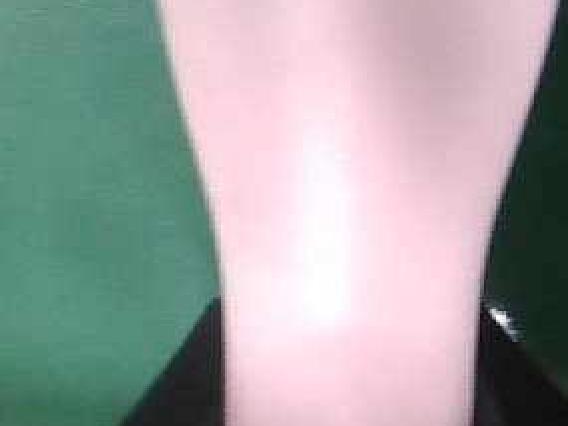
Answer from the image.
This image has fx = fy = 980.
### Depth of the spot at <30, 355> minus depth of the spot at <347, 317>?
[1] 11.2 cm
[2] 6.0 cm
1

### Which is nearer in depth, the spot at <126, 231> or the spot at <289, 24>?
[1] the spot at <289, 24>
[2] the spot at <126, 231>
1

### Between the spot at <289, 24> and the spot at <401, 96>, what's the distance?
1.2 cm

